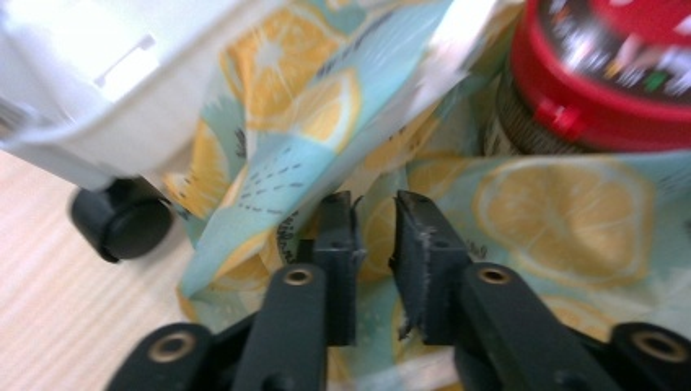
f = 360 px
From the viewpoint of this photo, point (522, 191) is 4.3 in away.
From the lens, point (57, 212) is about 7.5 in away.
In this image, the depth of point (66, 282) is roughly 6.7 in.
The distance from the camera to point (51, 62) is 7.3 in.
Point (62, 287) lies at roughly 6.7 in from the camera.
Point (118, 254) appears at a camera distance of 5.9 in.
